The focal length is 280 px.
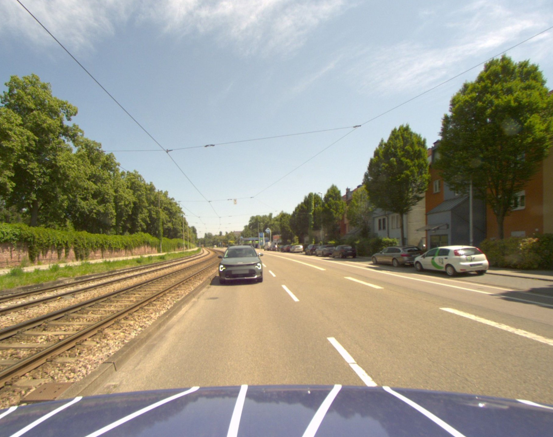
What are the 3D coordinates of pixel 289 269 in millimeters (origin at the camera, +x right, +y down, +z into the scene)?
(699, 3281, 17620)

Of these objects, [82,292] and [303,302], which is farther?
[82,292]

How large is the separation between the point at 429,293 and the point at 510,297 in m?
2.41

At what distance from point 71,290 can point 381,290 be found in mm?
11914

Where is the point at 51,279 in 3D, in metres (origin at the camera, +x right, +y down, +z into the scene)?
(-9.89, 2.62, 10.79)

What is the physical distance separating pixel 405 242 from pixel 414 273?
39.7ft

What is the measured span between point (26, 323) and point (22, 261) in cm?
1654

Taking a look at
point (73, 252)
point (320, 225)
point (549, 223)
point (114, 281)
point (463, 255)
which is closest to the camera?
point (114, 281)

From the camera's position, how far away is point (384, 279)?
13447mm

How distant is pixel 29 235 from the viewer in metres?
17.5

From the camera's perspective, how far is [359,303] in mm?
7665

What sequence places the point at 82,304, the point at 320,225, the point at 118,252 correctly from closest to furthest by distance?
the point at 82,304 < the point at 118,252 < the point at 320,225

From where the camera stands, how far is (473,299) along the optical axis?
891cm

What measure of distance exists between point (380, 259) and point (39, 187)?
1203 inches

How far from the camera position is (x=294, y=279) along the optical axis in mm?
12897

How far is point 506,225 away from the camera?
21670 mm

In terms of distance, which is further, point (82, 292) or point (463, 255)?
point (463, 255)

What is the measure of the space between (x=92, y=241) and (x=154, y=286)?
20.1 meters

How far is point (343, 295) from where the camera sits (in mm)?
8788

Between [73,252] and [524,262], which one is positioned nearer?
[524,262]

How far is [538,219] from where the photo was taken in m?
19.6

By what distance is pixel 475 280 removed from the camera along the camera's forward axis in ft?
46.0

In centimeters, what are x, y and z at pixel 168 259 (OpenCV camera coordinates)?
(-1168, 435, 2806)
